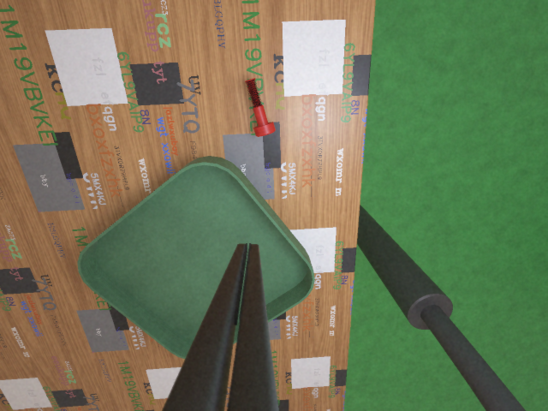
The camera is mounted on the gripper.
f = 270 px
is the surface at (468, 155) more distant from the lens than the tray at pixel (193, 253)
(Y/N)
Y
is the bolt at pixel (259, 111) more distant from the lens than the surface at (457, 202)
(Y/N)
N
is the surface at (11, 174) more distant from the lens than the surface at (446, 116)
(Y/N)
N
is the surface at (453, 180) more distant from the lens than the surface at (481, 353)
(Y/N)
N
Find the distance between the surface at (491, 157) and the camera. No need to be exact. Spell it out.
one hundred twenty-nine centimetres
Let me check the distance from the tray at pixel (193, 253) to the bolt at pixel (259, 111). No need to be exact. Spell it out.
twenty-seven centimetres
